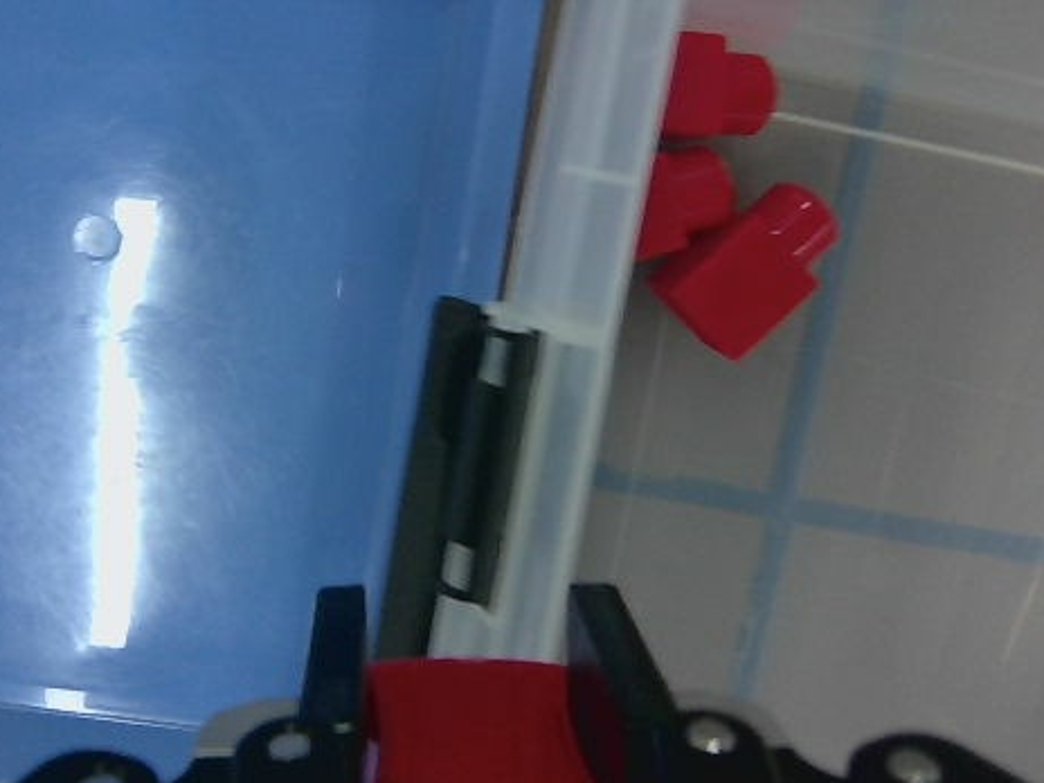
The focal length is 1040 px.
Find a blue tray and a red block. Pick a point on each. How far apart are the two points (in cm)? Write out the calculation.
Blue tray: at (93, 113), depth ≈ 34.0 cm
Red block: at (732, 286), depth ≈ 32.3 cm
Offset in the image plane ≈ 21.0 cm
Depth offset = 34.0 - 32.3 = 1.7 cm
Total distance = √(offset in the image plane² + depth offset²) = √(21.0² + 1.7²) = 21.1 cm
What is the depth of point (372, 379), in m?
0.356
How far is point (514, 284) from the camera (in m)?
0.197
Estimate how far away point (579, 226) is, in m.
0.186
